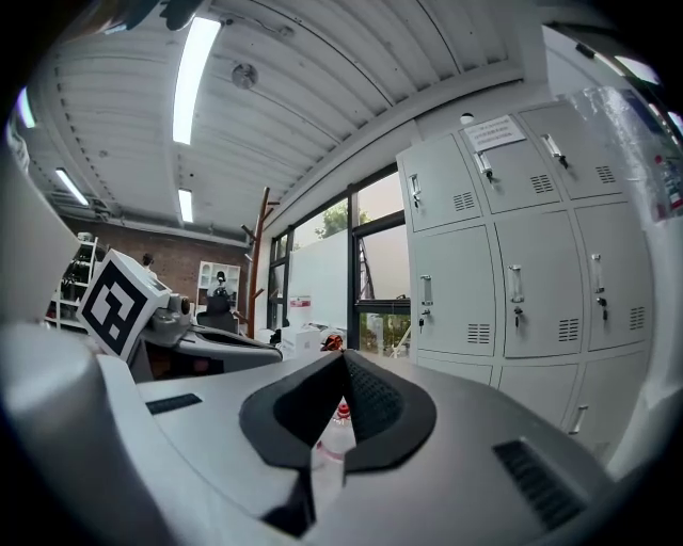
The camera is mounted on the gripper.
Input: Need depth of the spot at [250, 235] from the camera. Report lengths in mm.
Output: Approximately 701 mm
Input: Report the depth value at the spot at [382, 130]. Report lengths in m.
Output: Approximately 1.247 m
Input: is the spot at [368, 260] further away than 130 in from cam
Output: No
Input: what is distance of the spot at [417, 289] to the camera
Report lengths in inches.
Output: Approximately 22.4 in
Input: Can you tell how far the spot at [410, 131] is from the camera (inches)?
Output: Approximately 44.2 in
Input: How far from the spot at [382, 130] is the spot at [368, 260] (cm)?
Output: Approximately 137.1 cm
